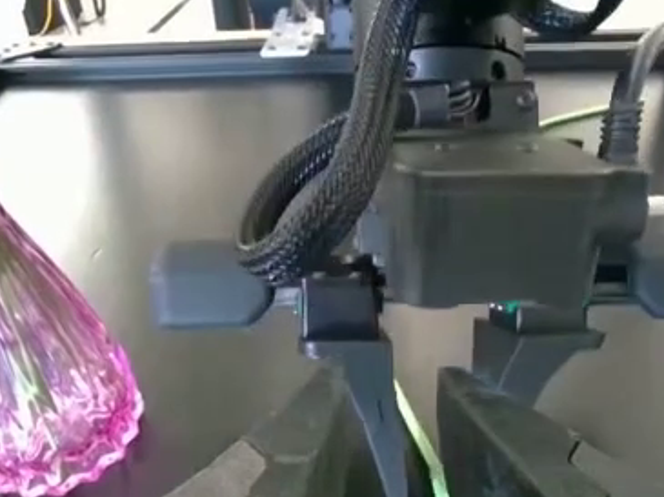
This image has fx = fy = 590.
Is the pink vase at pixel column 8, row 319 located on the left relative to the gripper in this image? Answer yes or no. yes
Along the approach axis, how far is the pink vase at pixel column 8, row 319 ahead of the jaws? 9 centimetres along the approach axis.
